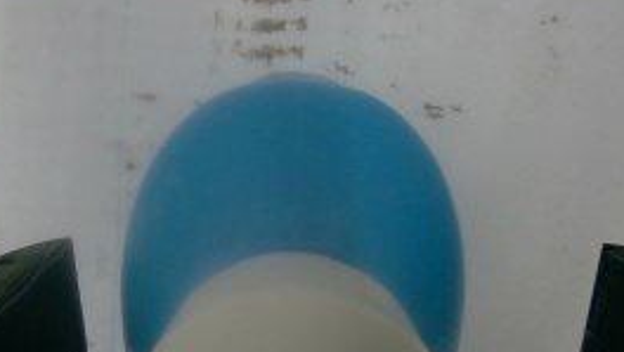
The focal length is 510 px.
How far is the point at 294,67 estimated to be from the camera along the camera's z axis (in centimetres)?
22.6

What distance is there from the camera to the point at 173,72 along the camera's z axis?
0.22 metres

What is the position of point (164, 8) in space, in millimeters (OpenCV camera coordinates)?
(-63, -71, 220)

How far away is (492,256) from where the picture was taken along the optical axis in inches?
9.60

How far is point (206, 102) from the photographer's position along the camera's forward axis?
0.23 metres

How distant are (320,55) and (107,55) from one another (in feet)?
0.30

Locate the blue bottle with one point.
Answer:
(299, 209)

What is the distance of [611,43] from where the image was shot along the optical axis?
22.9 centimetres

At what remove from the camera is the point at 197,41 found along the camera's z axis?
0.731ft

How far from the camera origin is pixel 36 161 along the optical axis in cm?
22.9

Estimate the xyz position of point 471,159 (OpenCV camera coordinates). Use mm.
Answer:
(71, -7, 236)

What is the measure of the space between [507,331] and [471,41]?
0.14 m

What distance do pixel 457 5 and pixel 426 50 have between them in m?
0.02

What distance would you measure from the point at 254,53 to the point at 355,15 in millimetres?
46

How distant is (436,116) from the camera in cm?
23.2
